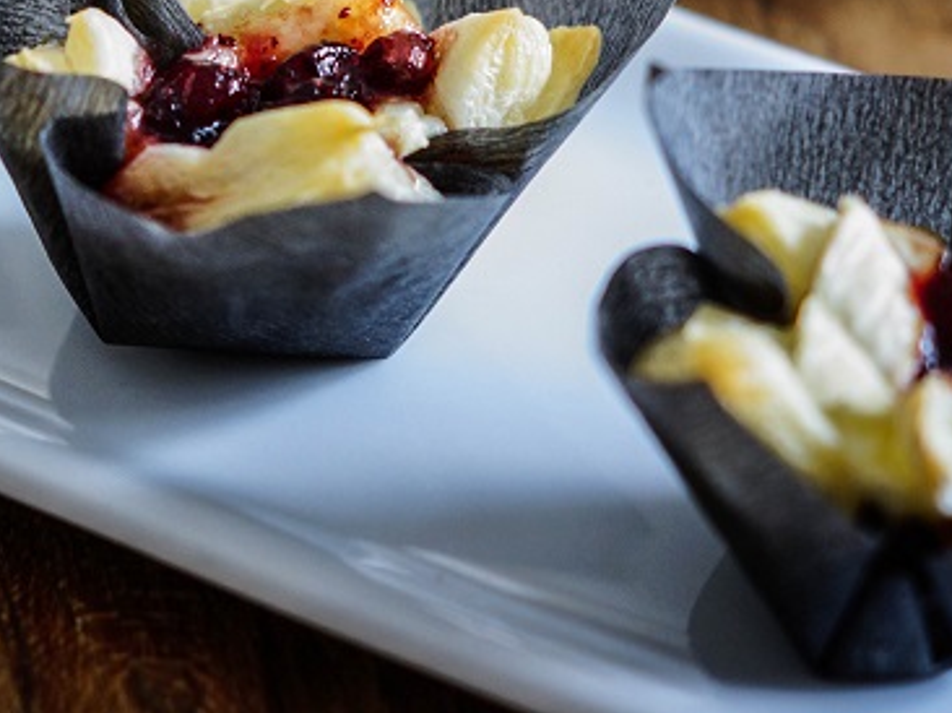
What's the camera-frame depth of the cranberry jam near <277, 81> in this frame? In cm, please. 37.4 centimetres
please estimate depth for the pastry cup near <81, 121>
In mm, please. 363 millimetres
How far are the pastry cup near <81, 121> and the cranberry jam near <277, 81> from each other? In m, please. 0.023 metres
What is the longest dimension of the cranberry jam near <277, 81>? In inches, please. 1.2 inches
